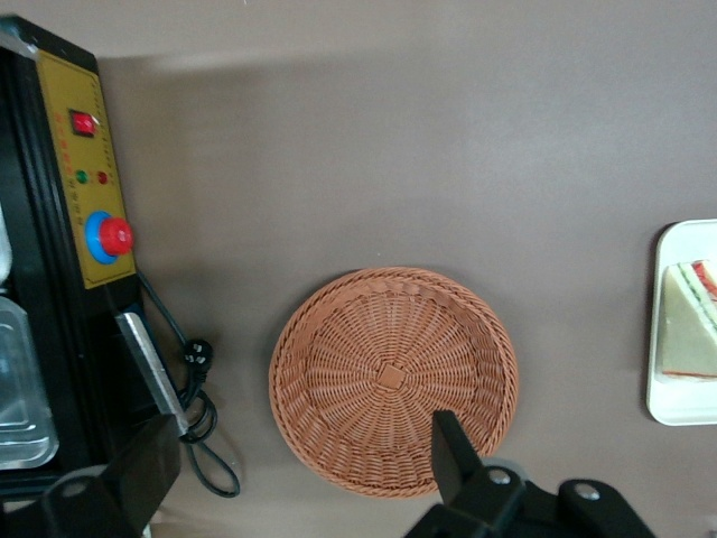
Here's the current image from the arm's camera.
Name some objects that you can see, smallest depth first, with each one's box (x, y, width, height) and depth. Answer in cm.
clear plastic container: [0, 206, 12, 79]; 41.3 cm
black yellow control box: [0, 16, 157, 483]; 42.2 cm
clear plastic container: [0, 297, 58, 173]; 47.1 cm
sandwich: [658, 260, 59, 119]; 49.9 cm
round wicker basket: [270, 268, 248, 230]; 54.9 cm
white rectangular plate: [648, 220, 69, 206]; 55.9 cm

